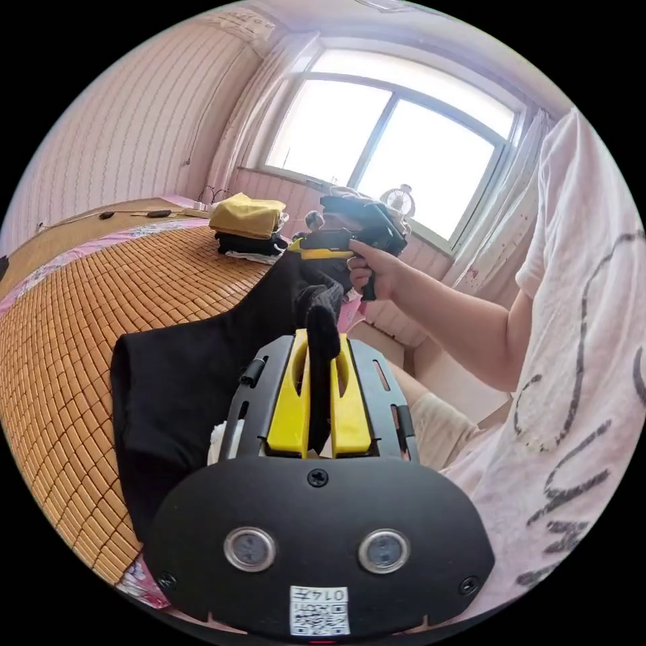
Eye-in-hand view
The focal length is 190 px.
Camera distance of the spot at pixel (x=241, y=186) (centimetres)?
153.3
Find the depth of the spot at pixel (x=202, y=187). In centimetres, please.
145.1
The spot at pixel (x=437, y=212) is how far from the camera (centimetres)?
125.8
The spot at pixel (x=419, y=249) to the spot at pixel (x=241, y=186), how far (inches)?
73.6
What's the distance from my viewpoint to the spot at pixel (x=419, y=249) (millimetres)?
1381
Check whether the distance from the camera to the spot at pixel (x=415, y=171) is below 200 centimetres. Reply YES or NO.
YES
